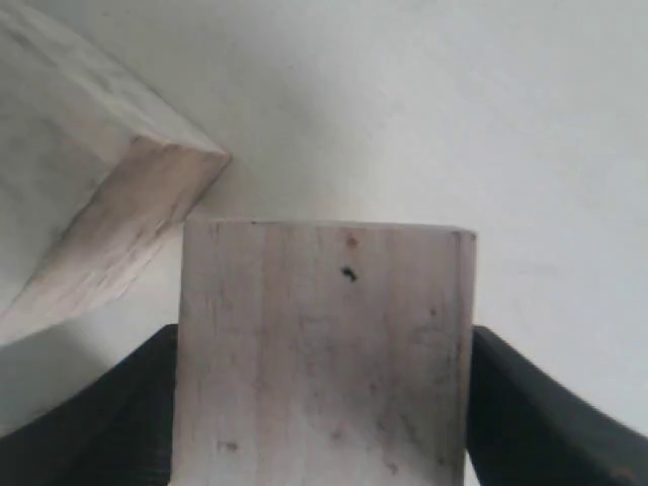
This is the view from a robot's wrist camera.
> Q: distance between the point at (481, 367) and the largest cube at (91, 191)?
~0.099 m
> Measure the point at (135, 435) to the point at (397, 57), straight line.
About 0.147 m, straight-line.
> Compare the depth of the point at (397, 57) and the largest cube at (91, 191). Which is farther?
the point at (397, 57)
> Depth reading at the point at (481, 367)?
It's roughly 0.103 m from the lens.
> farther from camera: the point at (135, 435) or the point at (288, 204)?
The point at (288, 204), by depth.
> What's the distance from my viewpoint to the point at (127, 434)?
About 0.084 m from the camera.
